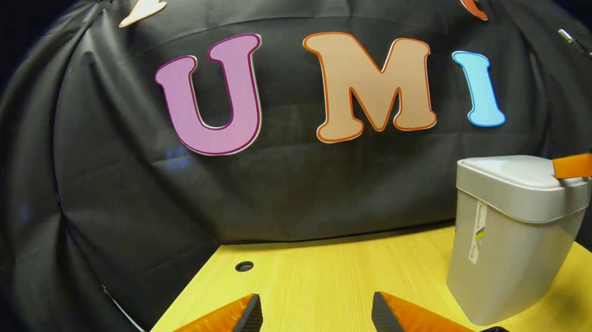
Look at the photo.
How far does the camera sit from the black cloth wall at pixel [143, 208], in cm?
Approx. 50.9 centimeters

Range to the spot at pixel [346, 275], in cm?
Approx. 42.6 centimeters

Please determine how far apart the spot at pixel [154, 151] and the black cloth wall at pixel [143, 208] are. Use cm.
Approx. 17.2 centimeters

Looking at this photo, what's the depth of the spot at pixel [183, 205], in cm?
Approx. 55.7 centimeters

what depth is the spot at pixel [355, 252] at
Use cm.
Approx. 51.4 centimeters

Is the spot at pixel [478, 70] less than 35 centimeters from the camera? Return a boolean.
False

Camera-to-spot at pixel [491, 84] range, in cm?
Approx. 44.5 centimeters

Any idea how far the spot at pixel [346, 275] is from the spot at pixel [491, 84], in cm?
Approx. 71.8 centimeters

